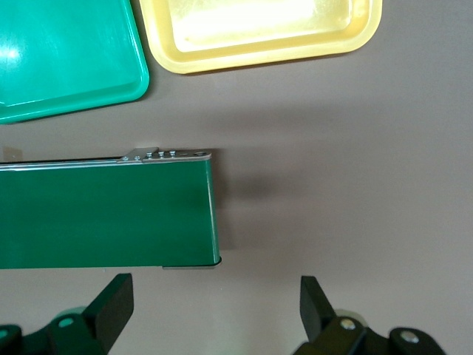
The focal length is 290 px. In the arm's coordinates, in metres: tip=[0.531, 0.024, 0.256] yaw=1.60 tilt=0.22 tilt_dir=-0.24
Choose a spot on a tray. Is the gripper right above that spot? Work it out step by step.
Tray: at (194, 35)
Where the gripper would land: (239, 161)
Gap right in the picture ≈ -0.053 m
Gap up in the picture ≈ 0.165 m
Picture right, in the arm's axes = (cos(yaw), sin(yaw)) = (cos(1.60), sin(1.60)) = (-0.029, 1.000)
Picture up, in the arm's axes = (-sin(yaw), cos(yaw)) = (-1.000, -0.029)
Move = gap right · picture right + gap up · picture up = -0.053 · (-0.029, 1.000) + 0.165 · (-1.000, -0.029) = (-0.163, -0.058) m
Goal = tip + move = (0.531, 0.024) + (-0.163, -0.058) = (0.368, -0.034) m
Length of the move = √((-0.163)² + (-0.058)²) = 0.173 m
Lined up (within 0.02 m)? 0.173 ≥ 0.02, so no
